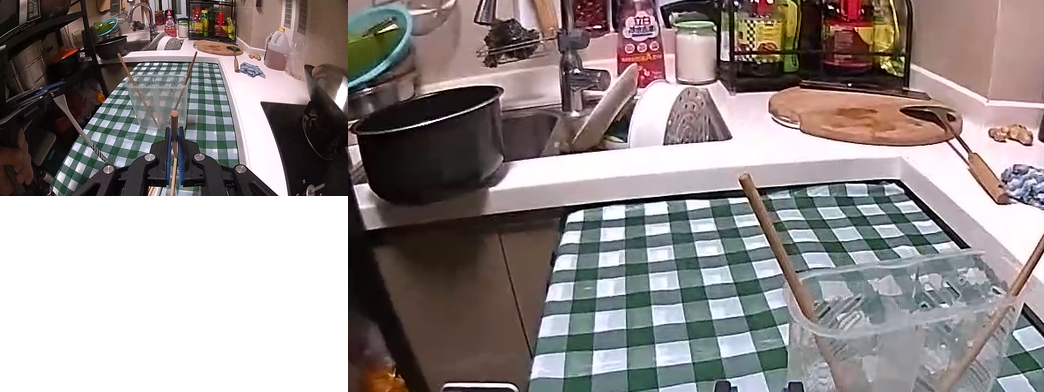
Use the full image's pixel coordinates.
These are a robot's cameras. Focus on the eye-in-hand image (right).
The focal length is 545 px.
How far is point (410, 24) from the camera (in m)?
0.891
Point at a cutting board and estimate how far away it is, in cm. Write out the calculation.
Position in the image: (864, 113)
Edges: (768, 108), (940, 126)
Size in the image = sqrt((940 - 768)**2 + (126 - 108)**2) = 173 px
Real size ~ 29.6 cm
Distance = focal length * real size / size in the image = 545 * 29.6 / 173 = 93.2 cm
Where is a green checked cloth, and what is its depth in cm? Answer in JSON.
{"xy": [655, 322], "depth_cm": 51.5}
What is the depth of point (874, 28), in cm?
108.4
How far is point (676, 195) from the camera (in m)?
0.757
